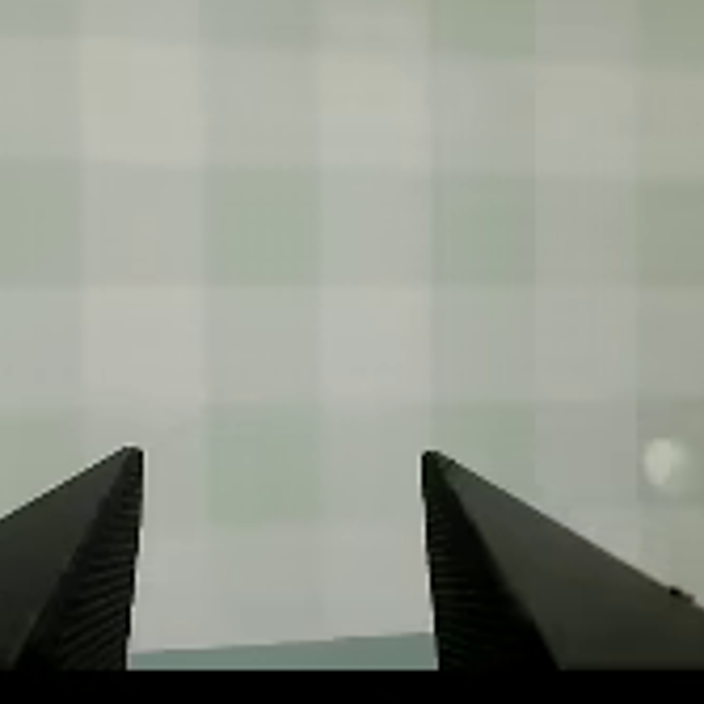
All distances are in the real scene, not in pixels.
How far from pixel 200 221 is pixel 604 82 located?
0.154 metres

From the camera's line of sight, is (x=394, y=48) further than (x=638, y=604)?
Yes

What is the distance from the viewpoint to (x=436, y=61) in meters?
0.350

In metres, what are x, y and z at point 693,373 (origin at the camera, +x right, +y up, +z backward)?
(0.125, -0.008, -0.378)

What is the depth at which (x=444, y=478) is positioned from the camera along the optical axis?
11.0cm

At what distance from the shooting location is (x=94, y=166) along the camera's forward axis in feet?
1.061

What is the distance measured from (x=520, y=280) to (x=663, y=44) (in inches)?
4.00

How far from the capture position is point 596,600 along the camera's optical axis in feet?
0.265

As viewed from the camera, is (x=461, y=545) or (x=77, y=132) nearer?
(x=461, y=545)

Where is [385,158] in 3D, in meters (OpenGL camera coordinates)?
(0.012, 0.067, -0.348)

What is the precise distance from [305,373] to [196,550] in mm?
69

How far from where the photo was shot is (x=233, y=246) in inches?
13.23

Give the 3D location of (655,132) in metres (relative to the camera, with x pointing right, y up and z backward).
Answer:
(0.110, 0.080, -0.372)

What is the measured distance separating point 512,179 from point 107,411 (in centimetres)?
16.1

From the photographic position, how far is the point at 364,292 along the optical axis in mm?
348

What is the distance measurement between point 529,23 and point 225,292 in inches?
5.65

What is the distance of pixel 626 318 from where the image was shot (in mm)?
372

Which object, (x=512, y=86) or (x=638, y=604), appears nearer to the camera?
(x=638, y=604)

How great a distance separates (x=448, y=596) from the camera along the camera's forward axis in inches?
4.15

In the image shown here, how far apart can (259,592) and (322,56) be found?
18.2 cm

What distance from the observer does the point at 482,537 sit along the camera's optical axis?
0.093 meters
